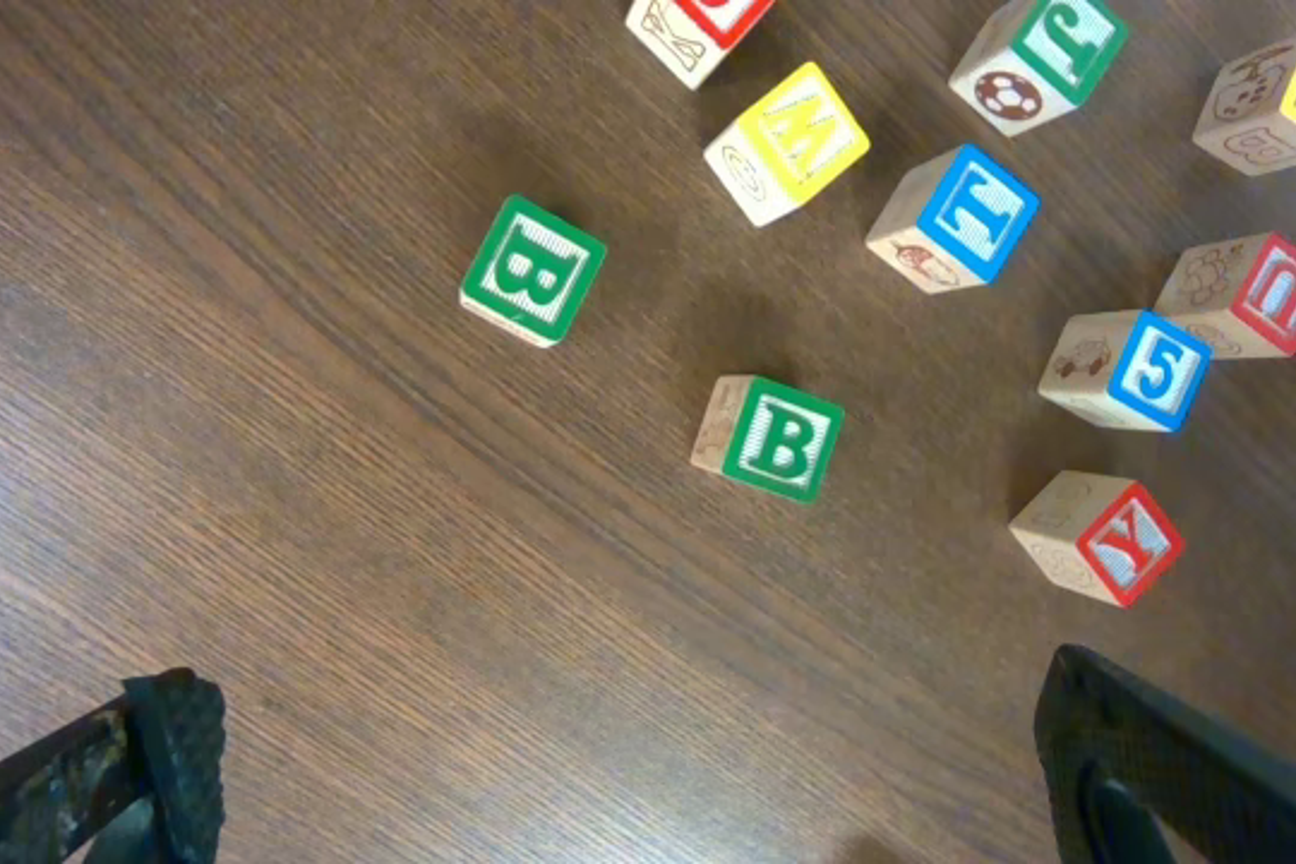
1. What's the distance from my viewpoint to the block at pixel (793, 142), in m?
0.216 meters
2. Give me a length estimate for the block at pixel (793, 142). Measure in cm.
4.0 centimeters
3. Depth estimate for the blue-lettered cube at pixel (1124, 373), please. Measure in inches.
9.4 inches
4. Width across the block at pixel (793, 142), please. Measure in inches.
1.1 inches
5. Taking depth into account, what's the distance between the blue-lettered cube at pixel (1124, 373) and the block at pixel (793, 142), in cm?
12.6 centimeters
